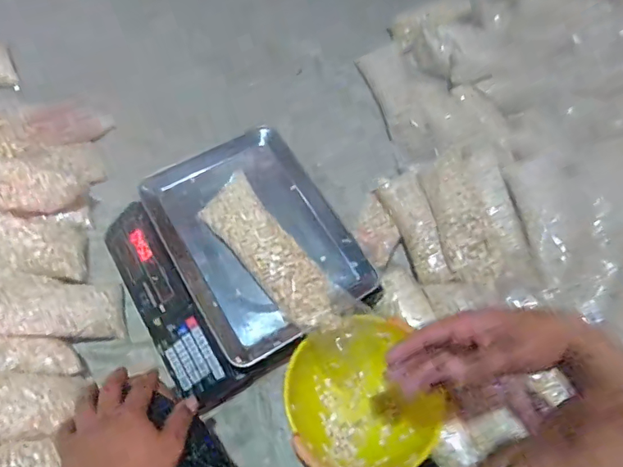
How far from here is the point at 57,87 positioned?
123.1cm

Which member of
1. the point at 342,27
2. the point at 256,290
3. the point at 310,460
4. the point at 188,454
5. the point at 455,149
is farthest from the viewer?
the point at 342,27

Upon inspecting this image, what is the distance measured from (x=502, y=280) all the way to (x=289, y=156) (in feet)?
1.213

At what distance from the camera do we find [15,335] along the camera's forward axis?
61.8cm

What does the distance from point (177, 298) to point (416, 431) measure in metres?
0.385

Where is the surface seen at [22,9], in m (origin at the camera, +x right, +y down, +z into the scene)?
(-0.719, -0.557, 1.163)

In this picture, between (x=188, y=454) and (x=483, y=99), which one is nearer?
(x=188, y=454)

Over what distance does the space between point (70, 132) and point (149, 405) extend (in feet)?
1.730

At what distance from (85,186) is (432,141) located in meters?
0.601

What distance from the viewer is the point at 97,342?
0.680 metres

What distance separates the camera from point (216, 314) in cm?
63.9

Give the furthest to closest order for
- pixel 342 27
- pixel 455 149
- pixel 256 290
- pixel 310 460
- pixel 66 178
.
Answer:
pixel 342 27 → pixel 455 149 → pixel 66 178 → pixel 256 290 → pixel 310 460

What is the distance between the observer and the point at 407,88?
913 millimetres

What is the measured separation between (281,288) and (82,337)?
0.298 metres

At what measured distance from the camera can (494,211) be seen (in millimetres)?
760

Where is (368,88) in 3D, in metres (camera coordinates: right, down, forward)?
(0.119, -0.302, 0.977)

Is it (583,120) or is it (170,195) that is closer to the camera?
(170,195)

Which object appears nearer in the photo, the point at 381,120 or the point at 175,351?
the point at 175,351

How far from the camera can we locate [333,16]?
1.171 m

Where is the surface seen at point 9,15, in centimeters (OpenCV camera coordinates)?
(-74.6, -53.9, 115.5)

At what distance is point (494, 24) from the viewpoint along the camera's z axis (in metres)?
1.028

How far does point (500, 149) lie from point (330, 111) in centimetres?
35.8

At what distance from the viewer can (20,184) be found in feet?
2.262
